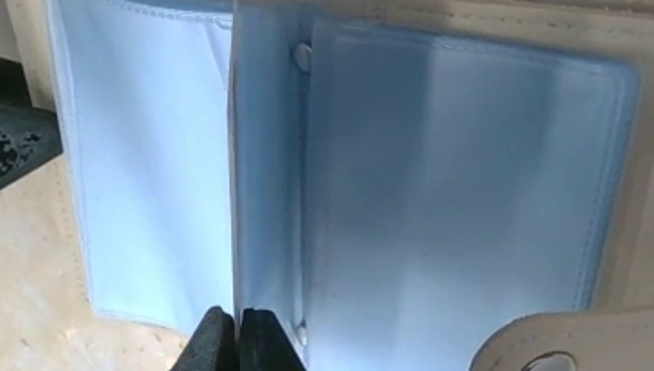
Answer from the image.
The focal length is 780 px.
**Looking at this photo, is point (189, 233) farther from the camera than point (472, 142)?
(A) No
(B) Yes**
(B) Yes

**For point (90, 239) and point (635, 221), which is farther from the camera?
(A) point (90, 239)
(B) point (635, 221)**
(A) point (90, 239)

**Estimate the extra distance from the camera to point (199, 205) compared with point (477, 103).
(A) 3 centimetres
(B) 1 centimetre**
(A) 3 centimetres

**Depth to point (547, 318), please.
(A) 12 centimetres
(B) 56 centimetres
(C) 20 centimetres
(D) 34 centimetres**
(A) 12 centimetres

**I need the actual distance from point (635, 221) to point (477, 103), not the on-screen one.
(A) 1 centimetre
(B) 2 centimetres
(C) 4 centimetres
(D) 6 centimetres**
(C) 4 centimetres

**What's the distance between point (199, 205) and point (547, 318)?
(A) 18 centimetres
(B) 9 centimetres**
(B) 9 centimetres

